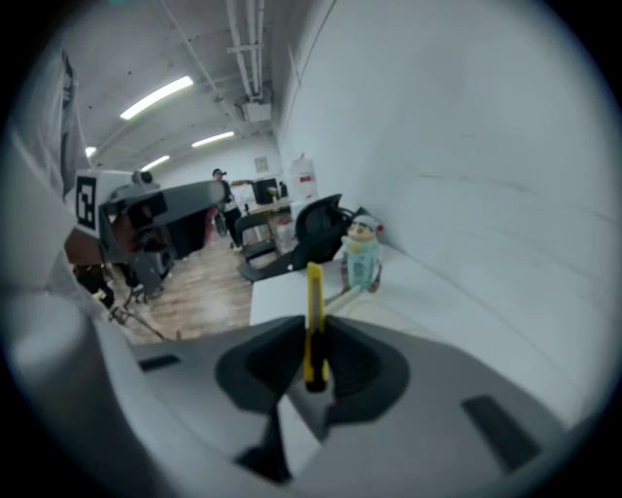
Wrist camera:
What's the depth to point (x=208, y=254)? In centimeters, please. 267.1 centimeters or so.
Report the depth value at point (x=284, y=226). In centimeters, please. 205.8 centimeters.
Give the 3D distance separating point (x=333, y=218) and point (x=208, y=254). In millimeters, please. Around 3082 millimeters.
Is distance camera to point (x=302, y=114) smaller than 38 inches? No.
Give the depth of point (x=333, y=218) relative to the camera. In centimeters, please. Estimated at 61.7 centimeters.
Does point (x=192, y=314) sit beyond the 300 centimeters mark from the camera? No.
